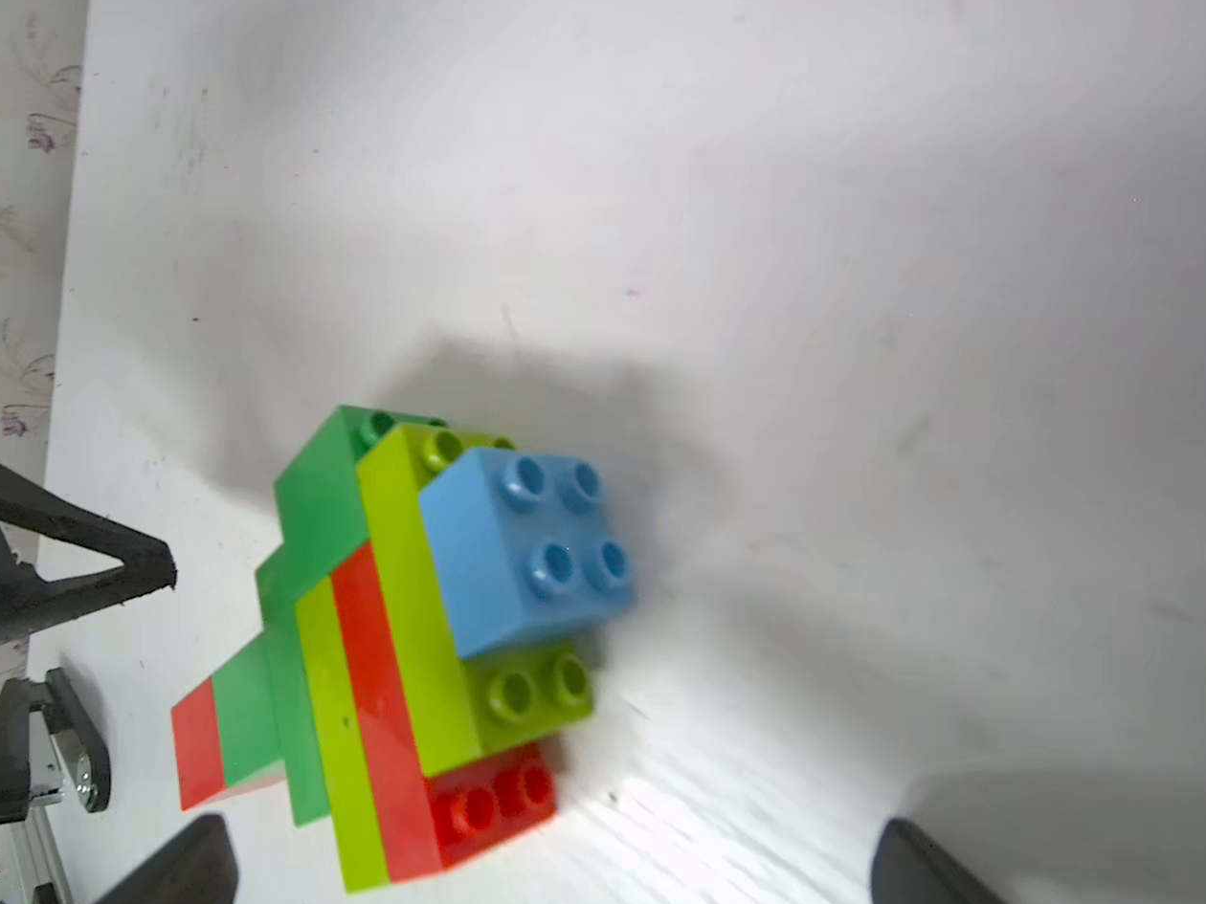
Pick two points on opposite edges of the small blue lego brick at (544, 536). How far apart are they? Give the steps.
Physical size ≈ 3.5 cm
Edges: (435, 563), (607, 522)
Size in the image = √((607 − 435)² + (563 − 522)²) = 177 px
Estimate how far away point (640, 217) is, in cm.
13.2
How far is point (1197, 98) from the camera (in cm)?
7.8
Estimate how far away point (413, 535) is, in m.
0.125
